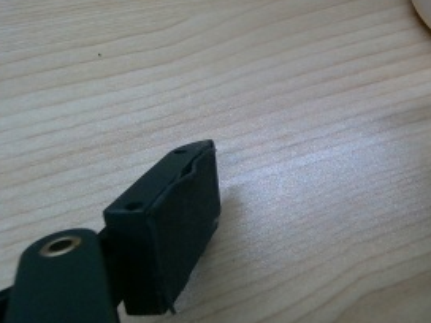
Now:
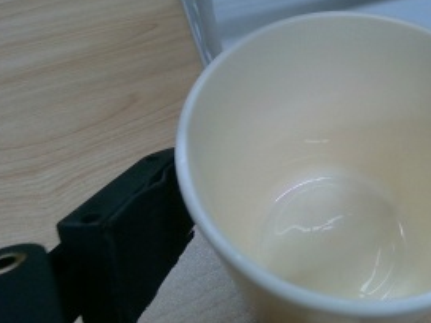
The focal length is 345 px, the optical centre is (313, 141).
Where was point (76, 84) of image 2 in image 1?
out of view
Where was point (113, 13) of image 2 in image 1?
out of view
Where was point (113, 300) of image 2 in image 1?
on the gripper
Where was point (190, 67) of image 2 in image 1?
out of view
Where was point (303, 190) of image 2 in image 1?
out of view
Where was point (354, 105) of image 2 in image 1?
out of view
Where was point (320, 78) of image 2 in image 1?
out of view
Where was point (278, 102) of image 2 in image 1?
out of view
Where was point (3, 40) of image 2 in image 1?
out of view
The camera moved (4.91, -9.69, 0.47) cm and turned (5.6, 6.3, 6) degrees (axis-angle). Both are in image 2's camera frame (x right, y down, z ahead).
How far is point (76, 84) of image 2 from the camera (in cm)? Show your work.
In image 1: out of view, so can't triangulate
Depth ≈ 20.3 cm
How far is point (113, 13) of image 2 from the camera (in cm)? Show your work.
In image 1: out of view, so can't triangulate
Depth ≈ 24.2 cm
